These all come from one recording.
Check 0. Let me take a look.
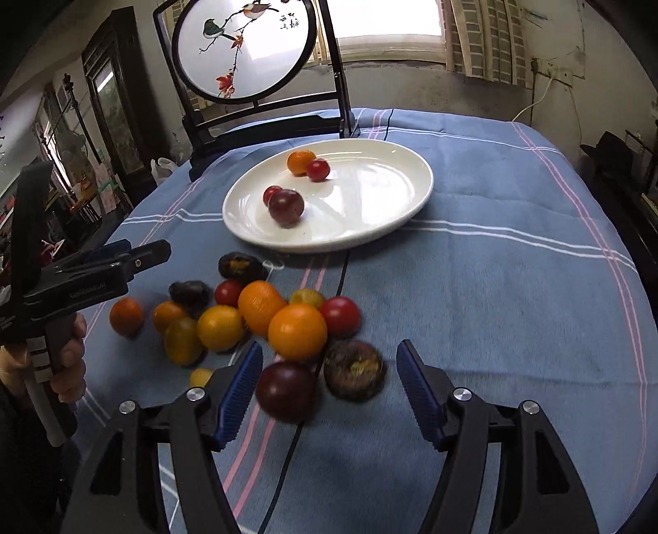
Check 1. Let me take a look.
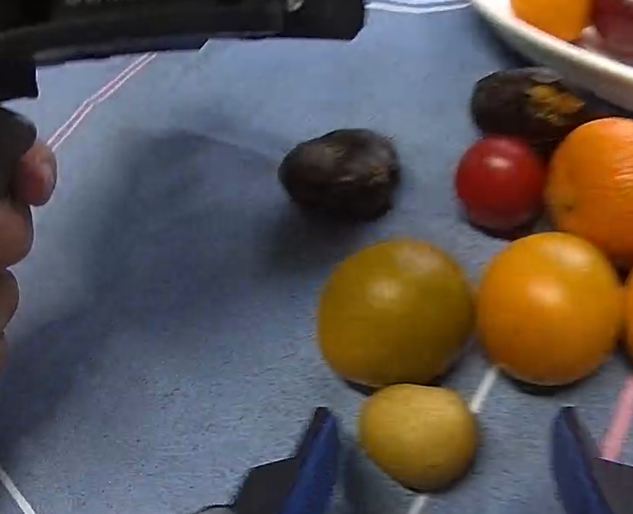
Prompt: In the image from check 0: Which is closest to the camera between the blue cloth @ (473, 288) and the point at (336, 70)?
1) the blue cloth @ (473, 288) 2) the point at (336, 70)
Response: 1)

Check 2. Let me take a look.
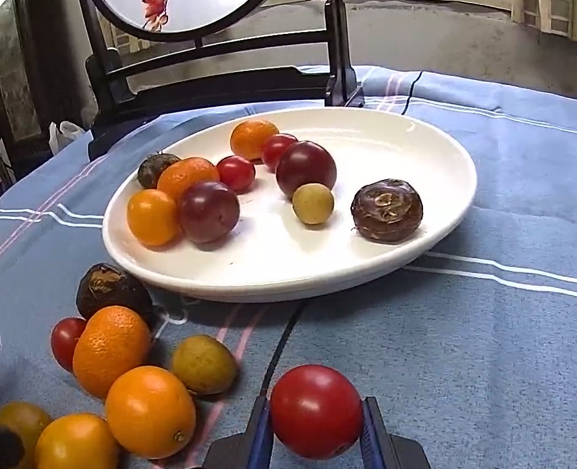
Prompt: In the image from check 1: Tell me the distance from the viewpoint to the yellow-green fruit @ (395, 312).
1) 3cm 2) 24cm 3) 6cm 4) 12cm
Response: 4)

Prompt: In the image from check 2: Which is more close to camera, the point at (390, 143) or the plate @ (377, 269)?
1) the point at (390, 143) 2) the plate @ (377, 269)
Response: 2)

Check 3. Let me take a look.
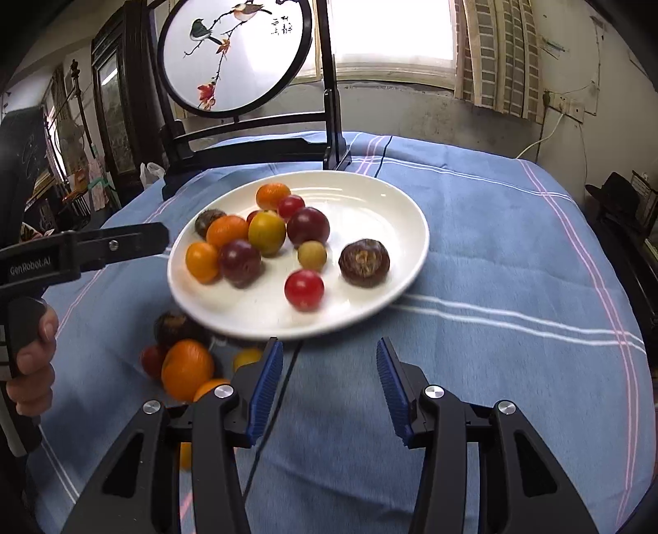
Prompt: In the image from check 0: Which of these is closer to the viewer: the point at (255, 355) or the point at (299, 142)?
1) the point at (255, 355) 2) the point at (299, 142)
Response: 1)

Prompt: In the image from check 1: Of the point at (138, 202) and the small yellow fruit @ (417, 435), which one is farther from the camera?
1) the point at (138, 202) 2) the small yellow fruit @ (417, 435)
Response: 1)

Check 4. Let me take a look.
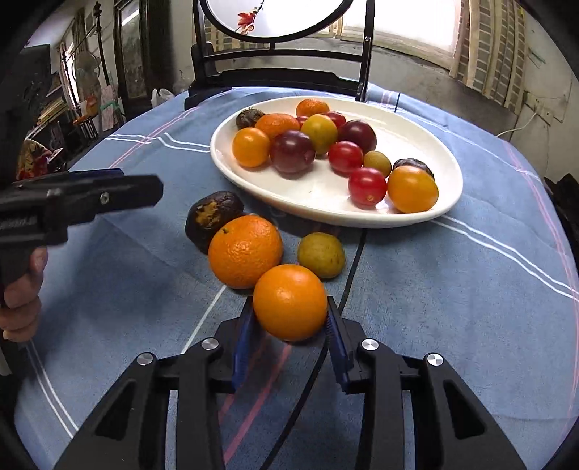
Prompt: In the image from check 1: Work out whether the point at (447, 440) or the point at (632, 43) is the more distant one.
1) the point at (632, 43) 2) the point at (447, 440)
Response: 1)

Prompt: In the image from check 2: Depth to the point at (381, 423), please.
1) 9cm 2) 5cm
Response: 1)

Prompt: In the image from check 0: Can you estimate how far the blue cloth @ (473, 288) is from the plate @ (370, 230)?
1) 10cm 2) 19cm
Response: 1)

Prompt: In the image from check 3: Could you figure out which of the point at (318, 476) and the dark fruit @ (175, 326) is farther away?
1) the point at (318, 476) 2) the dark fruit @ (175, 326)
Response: 2)

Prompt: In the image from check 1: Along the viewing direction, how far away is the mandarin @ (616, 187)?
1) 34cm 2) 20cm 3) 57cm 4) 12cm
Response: 4)

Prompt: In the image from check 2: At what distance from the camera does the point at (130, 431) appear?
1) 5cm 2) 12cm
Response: 2)

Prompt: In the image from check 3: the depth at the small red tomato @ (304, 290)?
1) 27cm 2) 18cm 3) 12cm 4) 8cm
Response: 2)

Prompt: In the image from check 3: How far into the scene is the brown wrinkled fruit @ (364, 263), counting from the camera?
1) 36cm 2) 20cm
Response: 2)

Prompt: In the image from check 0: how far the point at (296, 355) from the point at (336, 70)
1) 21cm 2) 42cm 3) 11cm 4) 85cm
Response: 2)

